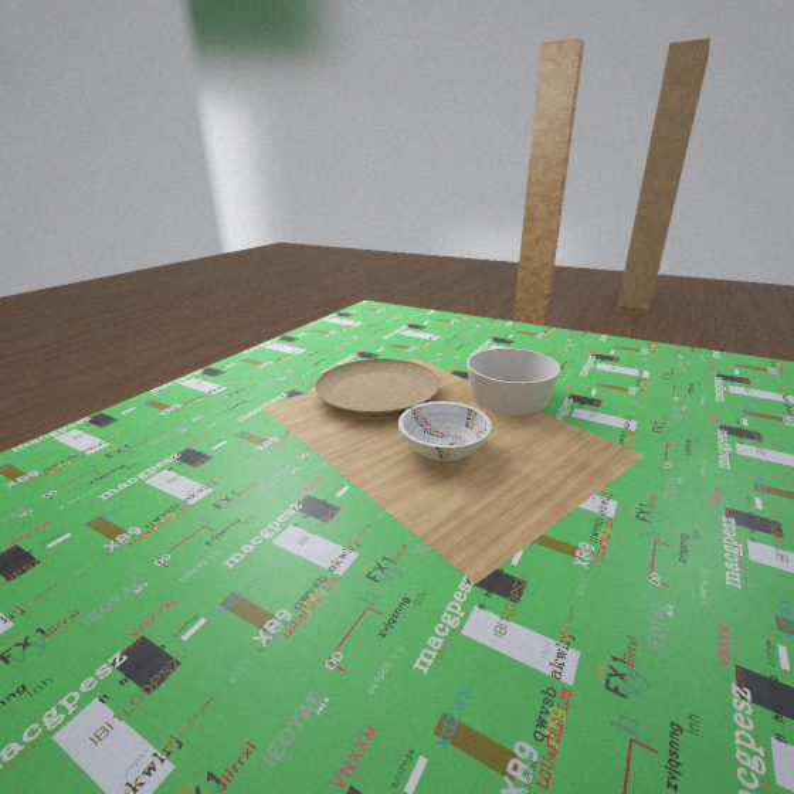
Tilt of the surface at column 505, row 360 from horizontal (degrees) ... 79
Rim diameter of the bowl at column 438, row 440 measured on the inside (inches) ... 3.4
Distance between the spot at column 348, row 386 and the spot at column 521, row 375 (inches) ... 9.1
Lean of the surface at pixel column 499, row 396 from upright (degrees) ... 11
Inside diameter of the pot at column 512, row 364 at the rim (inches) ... 4.2
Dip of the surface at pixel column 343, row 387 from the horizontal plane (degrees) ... 1
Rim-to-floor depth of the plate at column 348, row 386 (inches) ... 0.5
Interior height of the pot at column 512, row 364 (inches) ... 1.6
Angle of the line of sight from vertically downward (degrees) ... 64
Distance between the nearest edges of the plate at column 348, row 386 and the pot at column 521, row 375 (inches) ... 1.4
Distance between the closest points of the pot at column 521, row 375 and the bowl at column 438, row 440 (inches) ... 1.8
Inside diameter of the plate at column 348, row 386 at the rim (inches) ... 6.2
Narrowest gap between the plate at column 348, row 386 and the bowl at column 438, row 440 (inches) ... 0.9
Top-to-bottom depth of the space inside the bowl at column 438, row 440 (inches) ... 1.1
